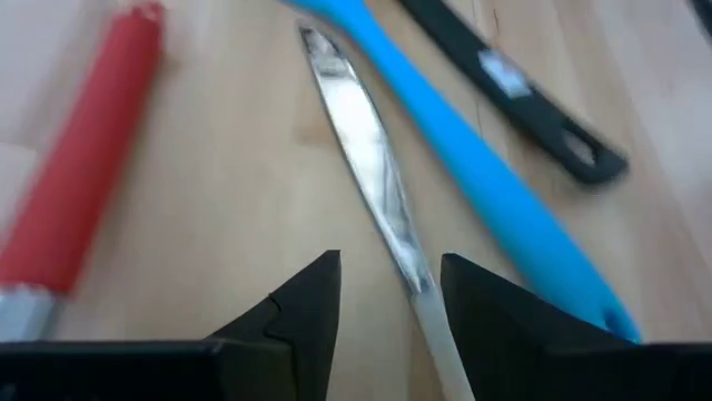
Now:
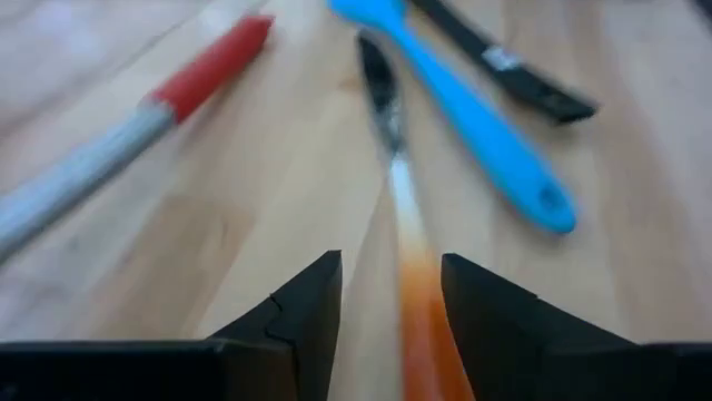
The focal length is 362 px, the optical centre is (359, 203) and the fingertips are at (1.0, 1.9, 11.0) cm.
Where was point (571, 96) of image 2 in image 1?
[602, 143]
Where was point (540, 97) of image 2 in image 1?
[564, 142]
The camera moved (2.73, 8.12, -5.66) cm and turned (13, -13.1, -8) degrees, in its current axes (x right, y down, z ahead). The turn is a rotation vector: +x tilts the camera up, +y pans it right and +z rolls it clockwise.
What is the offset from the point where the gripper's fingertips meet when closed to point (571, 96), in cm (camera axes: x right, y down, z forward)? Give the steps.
Match in image 1: (602, 143)
Lens distortion: small
With the camera's turn undone = (602, 143) rotated by (-13, 13.1, 8) degrees = (748, 270)
Disparity in x = 748 - 571 = 177 px
Pixels from centre = 748 - 359 = 389 px
Depth = (focal length · move right - pixels from centre · move ahead) / disparity = (362 · 2.73 - 389 · (-5.66)) / 177 = (988.26 - (-2201.74)) / 177 = 3190 / 177 = 18.0 cm
Right of the camera ≈ 10.7 cm
Down from the camera ≈ -5.4 cm
Offset = (right, down, depth) - fingertips = (10.7, -5.4, 18.0) - (1.0, 1.9, 11.0) = (9.7, -7.3, 7.0) cm
Between the fingers? no
